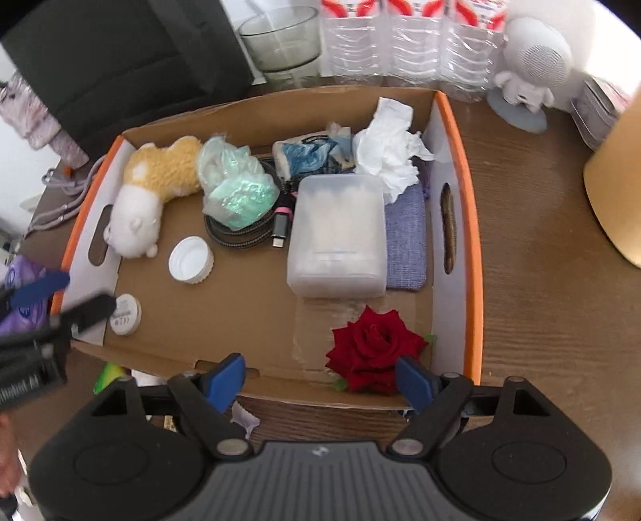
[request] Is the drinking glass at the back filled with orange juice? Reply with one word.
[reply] No
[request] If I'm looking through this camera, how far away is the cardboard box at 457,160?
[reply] 16.5 cm
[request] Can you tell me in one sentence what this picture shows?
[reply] A robot gripper is positioned over a wooden table with an open cardboard box holding a plush toy, a cable, a plastic container, a red rose and other small items.
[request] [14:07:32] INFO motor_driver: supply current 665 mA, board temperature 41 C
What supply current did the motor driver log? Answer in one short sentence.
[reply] The logged supply current was 665 mA.
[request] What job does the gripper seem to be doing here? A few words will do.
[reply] Sorting or picking items from a box
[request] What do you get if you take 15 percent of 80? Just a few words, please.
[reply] It comes to 12
